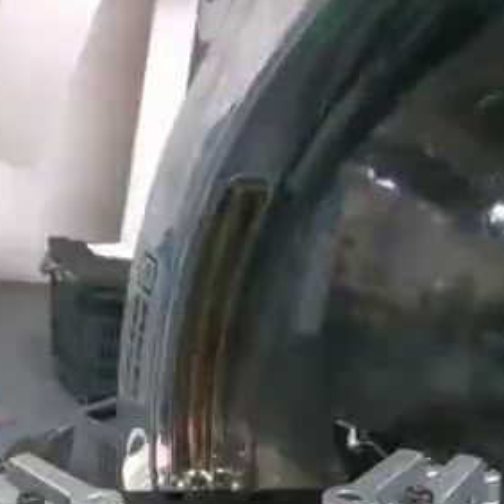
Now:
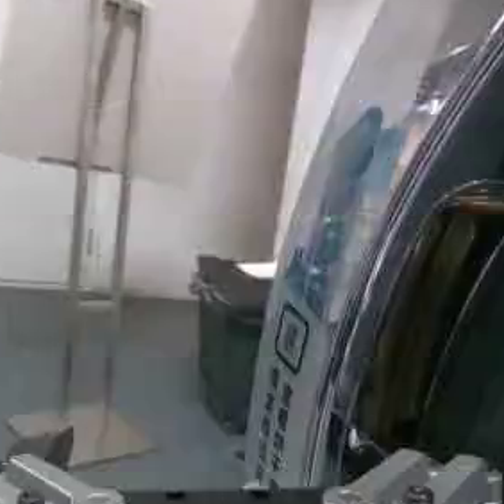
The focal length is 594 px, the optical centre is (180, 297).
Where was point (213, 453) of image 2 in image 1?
[69, 421]
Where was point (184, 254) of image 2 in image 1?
[34, 236]
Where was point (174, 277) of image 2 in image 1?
[23, 259]
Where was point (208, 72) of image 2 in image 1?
[55, 58]
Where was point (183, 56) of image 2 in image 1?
[30, 41]
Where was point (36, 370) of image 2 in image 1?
out of view
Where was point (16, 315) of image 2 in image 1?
out of view
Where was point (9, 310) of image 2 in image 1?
out of view
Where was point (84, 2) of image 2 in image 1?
out of view
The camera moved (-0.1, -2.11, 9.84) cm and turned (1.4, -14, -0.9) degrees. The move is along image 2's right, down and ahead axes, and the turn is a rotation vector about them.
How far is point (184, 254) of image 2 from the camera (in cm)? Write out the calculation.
Match in image 1: (34, 236)
Lens distortion: small
With the camera's turn undone = (34, 236) rotated by (-1.4, 14, 0.9) degrees = (183, 251)
Parallax in y = 251 - 254 = -3 px, too small to triangulate
Estimated depth: about 303.4 cm
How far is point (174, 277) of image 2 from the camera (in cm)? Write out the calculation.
Match in image 1: (23, 259)
Lens distortion: small
With the camera's turn undone = (23, 259) rotated by (-1.4, 14, 0.9) degrees = (172, 273)
Parallax in y = 273 - 277 = -4 px, too small to triangulate
Estimated depth: about 304.3 cm
